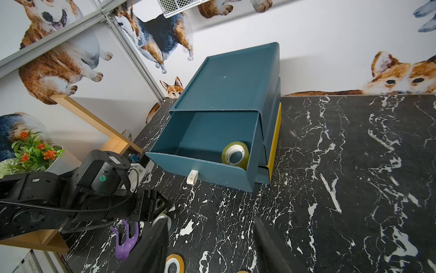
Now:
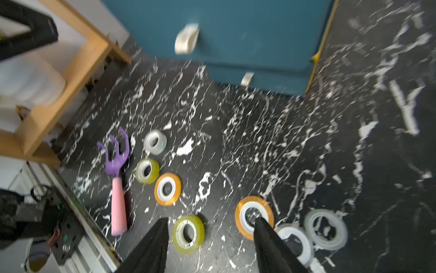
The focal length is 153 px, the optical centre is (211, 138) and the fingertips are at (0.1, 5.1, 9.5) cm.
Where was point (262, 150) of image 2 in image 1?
[246, 228]
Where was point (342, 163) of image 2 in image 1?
[301, 236]
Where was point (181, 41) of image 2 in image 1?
[190, 179]
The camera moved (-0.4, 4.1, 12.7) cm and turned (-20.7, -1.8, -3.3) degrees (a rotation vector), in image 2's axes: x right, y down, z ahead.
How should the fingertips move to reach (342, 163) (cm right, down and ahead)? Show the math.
In image 1: (301, 236)
Lens distortion: small
With the camera's turn undone = (301, 236) rotated by (20.7, 1.8, 3.3) degrees = (290, 176)
Parallax in x = 290 − 342 = -52 px
Pixels from centre = 290 − 211 = 79 px
Depth = (focal length × move right − pixels from centre × move ahead) ÷ parallax = (153 × (-0.4) − 79 × 12.7) ÷ (-52) = (-61.2 − 1003.3) ÷ (-52) = -1064.5 ÷ (-52) = 20.5 cm
Right of the camera ≈ 17.7 cm
Down from the camera ≈ 3.1 cm
From the fingertips = (right, down, depth) − fingertips = (17.7, 3.1, 20.5) − (0.1, 5.1, 9.5) = (17.6, -2.0, 11.0) cm
Between the fingers? no
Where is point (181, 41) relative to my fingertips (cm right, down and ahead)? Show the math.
In image 1: (190, 179)
Lens distortion: small, but non-square pixels can throw off triangulation
Depth by eye ≈ 12.2 cm
Right of the camera ≈ -2.4 cm
Down from the camera ≈ -7.2 cm
From the fingertips = (right, down, depth) − fingertips = (-2.4, -7.2, 12.2) − (0.1, 5.1, 9.5) = (-2.5, -12.3, 2.7) cm
Between the fingers? no
